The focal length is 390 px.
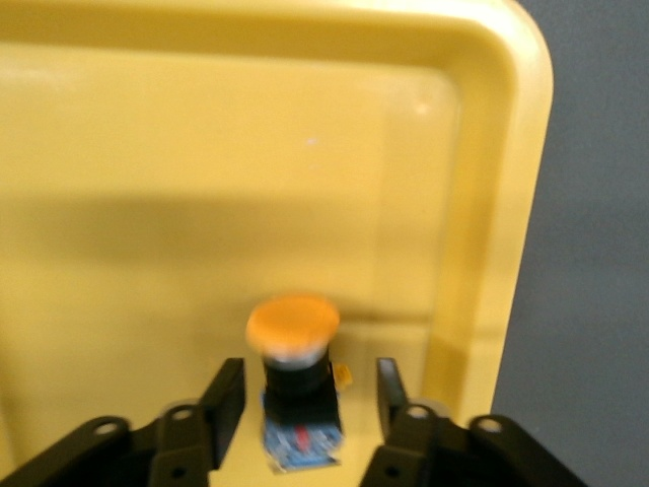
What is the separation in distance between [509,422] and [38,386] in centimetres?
21.8

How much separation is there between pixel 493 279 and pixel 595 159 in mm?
74

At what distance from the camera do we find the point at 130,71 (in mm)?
155

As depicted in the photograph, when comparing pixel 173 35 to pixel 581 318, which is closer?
pixel 173 35

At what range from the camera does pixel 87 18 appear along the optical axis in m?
0.133

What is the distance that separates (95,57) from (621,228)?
0.240 metres

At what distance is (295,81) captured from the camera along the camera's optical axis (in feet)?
0.518

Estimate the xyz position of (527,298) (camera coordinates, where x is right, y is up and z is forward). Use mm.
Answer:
(99, -27, 192)

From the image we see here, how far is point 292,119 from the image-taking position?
0.533ft

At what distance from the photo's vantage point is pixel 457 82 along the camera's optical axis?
155 millimetres

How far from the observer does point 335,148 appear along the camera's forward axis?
0.546ft

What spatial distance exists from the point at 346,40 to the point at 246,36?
0.036 metres

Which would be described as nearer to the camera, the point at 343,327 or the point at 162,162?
the point at 162,162

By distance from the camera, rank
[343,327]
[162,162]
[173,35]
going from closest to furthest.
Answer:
[173,35], [162,162], [343,327]

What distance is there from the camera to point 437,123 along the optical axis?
0.537 feet

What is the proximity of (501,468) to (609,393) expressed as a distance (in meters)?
0.166

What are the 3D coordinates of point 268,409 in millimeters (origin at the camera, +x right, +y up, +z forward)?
(-27, -74, 177)

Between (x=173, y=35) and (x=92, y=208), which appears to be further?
(x=92, y=208)

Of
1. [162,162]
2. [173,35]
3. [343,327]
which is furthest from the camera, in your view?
[343,327]

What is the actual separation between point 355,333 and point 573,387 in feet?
0.405

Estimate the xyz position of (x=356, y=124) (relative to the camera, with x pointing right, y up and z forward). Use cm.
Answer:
(1.2, 5.0, 16.3)

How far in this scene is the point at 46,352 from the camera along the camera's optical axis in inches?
7.55

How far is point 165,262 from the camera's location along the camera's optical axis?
0.180 metres
